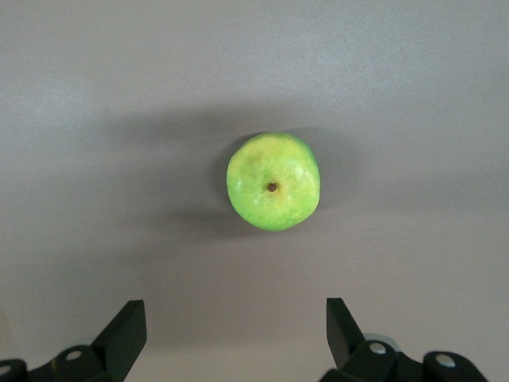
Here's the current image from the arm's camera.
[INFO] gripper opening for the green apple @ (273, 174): 7.3 centimetres
